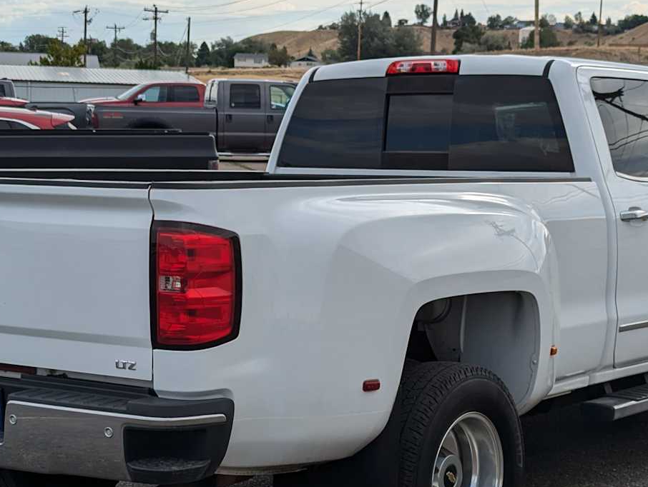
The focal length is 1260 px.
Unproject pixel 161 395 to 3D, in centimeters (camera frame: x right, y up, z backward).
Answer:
(-50, -47, -382)

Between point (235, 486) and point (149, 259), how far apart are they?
8.60 ft

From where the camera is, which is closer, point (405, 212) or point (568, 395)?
point (405, 212)

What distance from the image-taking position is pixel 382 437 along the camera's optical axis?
4281 mm

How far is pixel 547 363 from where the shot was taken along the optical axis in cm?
511

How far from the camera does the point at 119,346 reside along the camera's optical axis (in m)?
3.87

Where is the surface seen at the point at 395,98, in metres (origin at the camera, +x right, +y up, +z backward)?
(0.35, 0.71, -6.22)

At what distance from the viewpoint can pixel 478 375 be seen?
459cm

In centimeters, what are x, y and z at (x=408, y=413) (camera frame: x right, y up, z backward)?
(29, -59, -433)

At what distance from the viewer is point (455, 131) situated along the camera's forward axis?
6034 millimetres

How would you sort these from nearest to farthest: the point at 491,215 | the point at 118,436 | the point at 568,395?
1. the point at 118,436
2. the point at 491,215
3. the point at 568,395

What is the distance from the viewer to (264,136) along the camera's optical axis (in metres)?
28.4

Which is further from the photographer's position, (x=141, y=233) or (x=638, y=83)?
(x=638, y=83)

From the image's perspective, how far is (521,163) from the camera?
5805mm

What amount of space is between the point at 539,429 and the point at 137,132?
881cm

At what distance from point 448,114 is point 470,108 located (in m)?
0.12

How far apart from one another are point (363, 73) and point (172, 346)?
9.37ft

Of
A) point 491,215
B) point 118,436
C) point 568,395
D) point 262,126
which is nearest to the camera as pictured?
point 118,436

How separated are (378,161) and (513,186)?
1.33 meters

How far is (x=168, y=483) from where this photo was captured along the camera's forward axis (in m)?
3.74

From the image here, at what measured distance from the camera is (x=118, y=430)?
3763mm

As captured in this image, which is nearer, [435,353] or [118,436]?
[118,436]

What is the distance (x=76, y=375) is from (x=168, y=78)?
221ft
